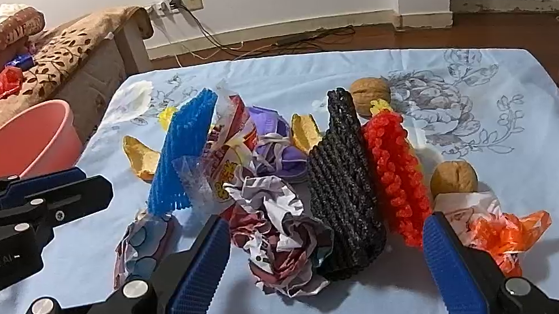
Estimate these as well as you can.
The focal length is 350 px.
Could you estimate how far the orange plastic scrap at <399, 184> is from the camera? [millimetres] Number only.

158

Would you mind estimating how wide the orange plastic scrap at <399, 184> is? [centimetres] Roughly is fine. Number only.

2

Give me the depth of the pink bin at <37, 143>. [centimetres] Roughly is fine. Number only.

39

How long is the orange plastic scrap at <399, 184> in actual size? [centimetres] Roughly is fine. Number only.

6

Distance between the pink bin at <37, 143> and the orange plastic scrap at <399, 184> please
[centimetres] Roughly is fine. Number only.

52

